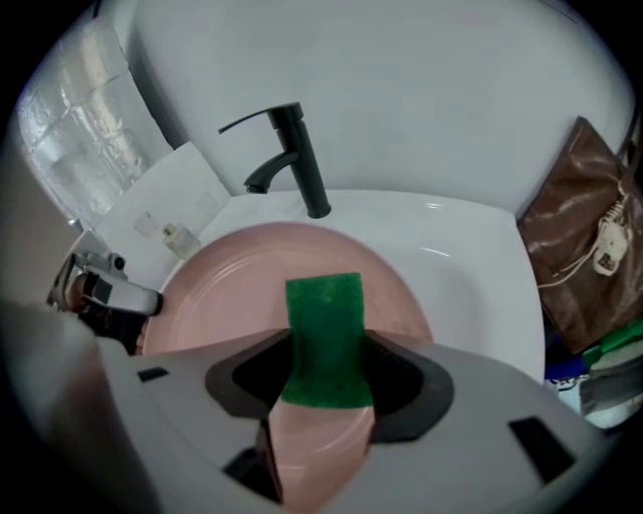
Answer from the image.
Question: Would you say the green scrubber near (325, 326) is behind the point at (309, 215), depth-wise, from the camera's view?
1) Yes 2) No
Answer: 2

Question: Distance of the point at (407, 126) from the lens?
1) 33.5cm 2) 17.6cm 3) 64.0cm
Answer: 2

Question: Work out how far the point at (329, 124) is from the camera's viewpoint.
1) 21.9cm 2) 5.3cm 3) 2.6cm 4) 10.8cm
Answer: 1

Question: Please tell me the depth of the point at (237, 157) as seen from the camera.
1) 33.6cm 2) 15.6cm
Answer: 1

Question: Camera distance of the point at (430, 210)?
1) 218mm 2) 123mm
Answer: 1

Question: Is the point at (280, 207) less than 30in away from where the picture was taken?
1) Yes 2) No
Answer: 1

